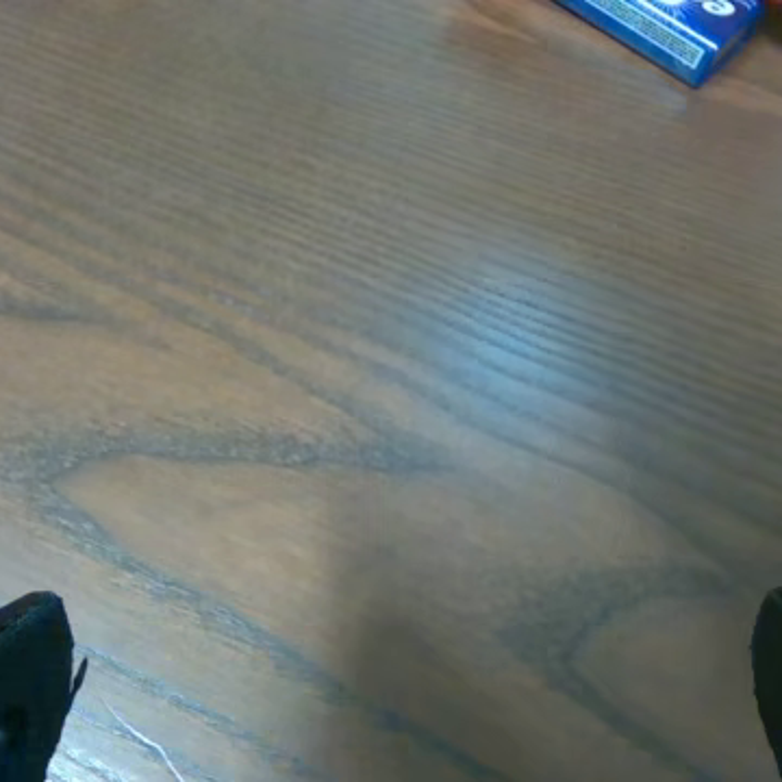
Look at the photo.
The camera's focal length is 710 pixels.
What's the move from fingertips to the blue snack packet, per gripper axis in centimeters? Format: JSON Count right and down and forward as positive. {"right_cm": 10.2, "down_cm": -8.3, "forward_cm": 21.6}
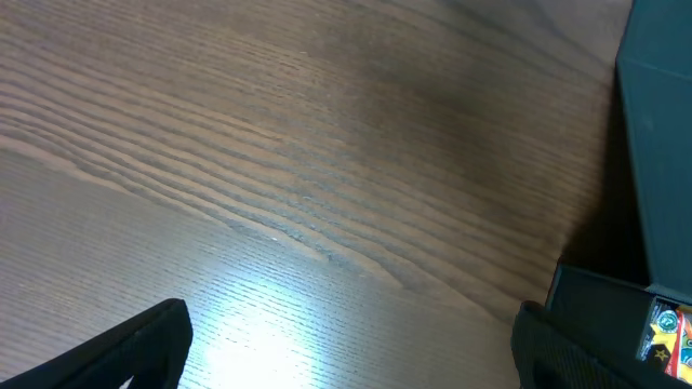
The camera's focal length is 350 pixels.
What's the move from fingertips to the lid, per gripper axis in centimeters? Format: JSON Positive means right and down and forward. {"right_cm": 23.8, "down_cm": -4.9, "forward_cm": 22.0}
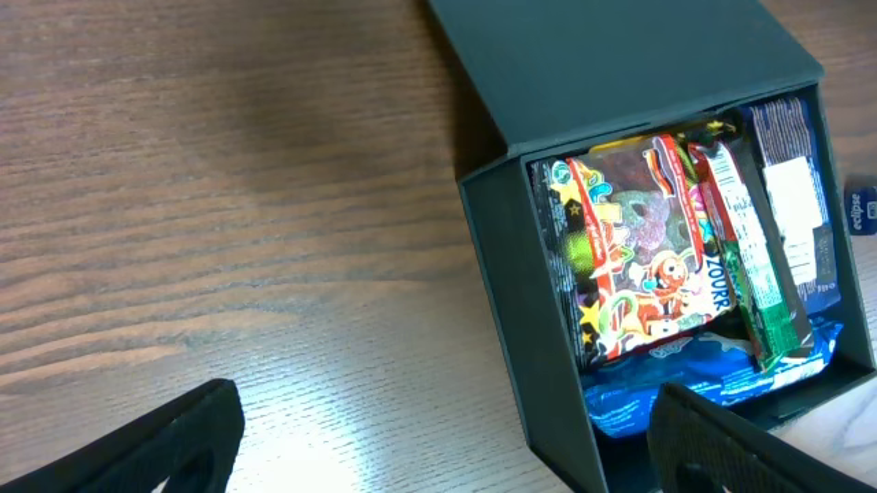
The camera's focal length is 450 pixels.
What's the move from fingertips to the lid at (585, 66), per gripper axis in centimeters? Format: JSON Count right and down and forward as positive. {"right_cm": 7.4, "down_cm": -5.6, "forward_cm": 17.5}
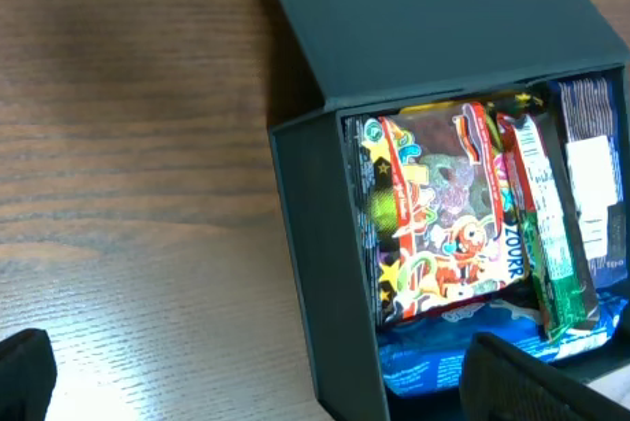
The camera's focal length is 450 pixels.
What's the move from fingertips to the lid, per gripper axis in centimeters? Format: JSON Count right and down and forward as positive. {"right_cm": 9.0, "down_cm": -5.2, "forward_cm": 18.1}
